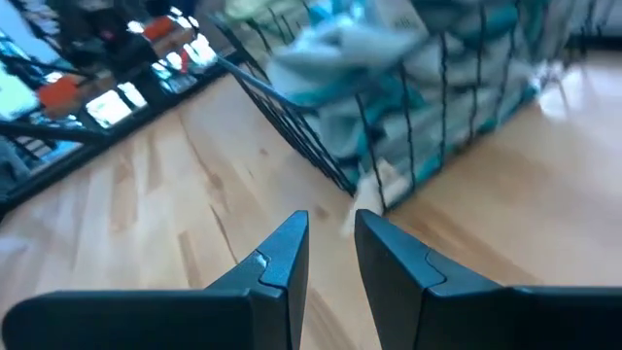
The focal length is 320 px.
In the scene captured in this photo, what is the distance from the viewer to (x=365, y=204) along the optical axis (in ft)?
0.734

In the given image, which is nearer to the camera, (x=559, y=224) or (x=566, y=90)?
(x=559, y=224)

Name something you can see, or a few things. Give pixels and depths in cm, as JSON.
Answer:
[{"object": "blue basket", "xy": [428, 97], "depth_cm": 18.8}]

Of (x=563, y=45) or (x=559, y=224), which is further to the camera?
(x=563, y=45)

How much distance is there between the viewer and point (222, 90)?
0.672 metres

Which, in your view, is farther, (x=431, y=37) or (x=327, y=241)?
(x=327, y=241)

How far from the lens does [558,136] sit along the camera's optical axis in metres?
0.226

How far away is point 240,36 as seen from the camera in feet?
1.410

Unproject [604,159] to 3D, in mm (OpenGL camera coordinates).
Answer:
(188, 9, -199)

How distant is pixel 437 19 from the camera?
164 millimetres

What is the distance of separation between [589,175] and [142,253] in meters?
0.407

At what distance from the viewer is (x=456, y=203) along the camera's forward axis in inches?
8.83

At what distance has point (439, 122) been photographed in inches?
8.08

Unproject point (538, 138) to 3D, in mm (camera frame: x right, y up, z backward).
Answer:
(171, 27, -232)

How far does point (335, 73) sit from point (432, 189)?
116mm

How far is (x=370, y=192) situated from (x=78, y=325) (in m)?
0.197

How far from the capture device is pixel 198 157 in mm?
477

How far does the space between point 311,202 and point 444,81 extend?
15.7 cm
